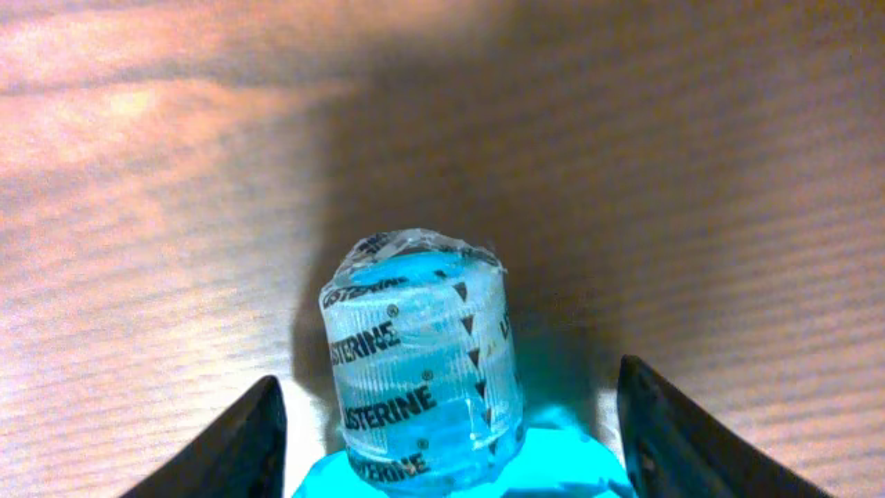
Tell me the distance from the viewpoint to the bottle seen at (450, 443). About 3 inches
